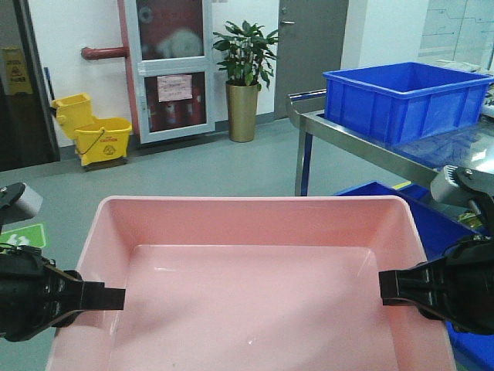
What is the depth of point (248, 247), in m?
0.473
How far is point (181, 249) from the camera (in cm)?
47.4
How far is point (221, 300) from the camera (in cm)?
43.5
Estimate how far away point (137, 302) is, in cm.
43.8
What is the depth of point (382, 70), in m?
1.517
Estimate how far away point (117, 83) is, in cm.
319.7
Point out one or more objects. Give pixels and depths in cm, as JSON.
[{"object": "pink plastic bin", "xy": [208, 283], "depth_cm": 44.8}, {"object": "red pipe", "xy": [89, 53], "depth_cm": 301.8}, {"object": "green potted plant", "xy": [247, 64], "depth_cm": 328.3}, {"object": "yellow mop bucket", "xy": [99, 142], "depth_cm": 305.4}, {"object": "gold plant pot", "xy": [241, 100], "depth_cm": 331.9}, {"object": "fire hose cabinet", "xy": [174, 58], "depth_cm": 311.7}]
